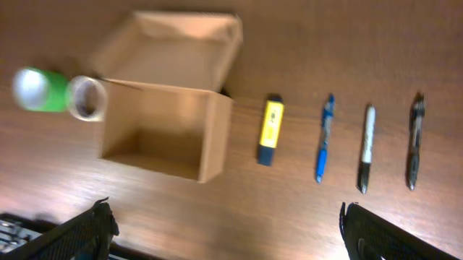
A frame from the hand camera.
Which way should the dark pen near column 417, row 115 slide to reach the nearer side edge of the photo, left or right?
=> right
Drawing a vertical line through the dark pen near column 417, row 115, how many of the blue pen near column 328, row 110 and the dark pen near column 417, row 115 lie strictly to its right in the picture: one or none?
=> none
